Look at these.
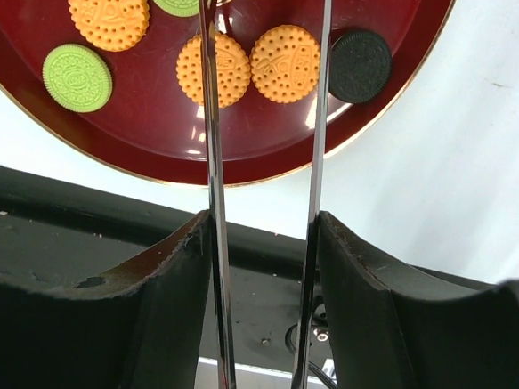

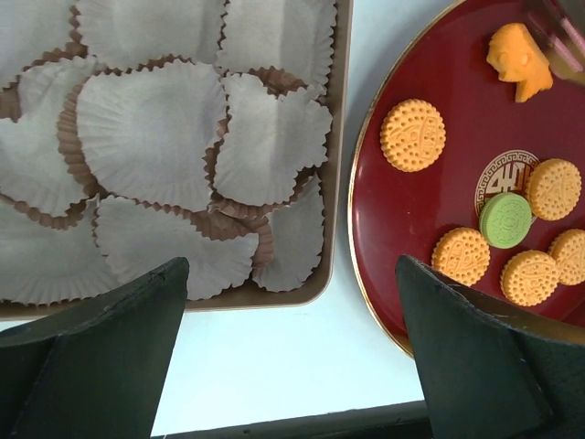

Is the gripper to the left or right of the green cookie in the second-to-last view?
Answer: right
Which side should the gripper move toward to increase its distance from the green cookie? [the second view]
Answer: left
